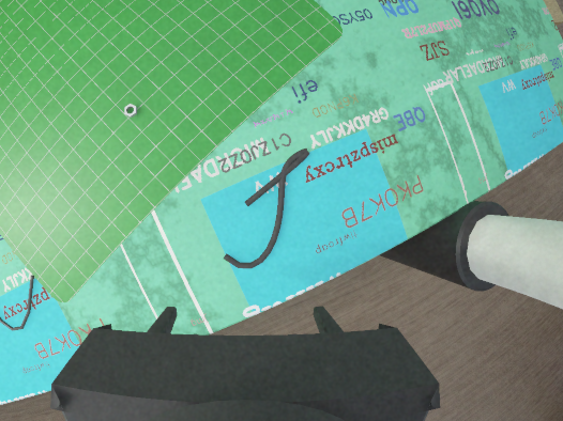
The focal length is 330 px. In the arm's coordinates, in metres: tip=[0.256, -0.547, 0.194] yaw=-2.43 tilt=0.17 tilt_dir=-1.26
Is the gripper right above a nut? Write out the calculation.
Nut: at (126, 110)
Going straight down, the gripper lands at: (236, 271)
Gap right in the image ≈ -0.090 m
Gap up in the image ≈ 0.132 m
Image right, in the arm's axes = (cos(yaw), sin(yaw)) = (cos(-2.43), sin(-2.43)) = (-0.757, -0.653)
Image up, in the arm's axes = (-sin(yaw), cos(yaw)) = (0.653, -0.757)
Move = gap right × image right + gap up × image up = -0.090 × (-0.757, -0.653) + 0.132 × (0.653, -0.757) = (0.154, -0.041) m
New position = tip + move = (0.256, -0.547) + (0.154, -0.041) = (0.410, -0.588) m
Length of the move = √(0.154² + (-0.041)²) = 0.159 m
Lined up (within 0.02 m)? 0.159 ≥ 0.02, so no
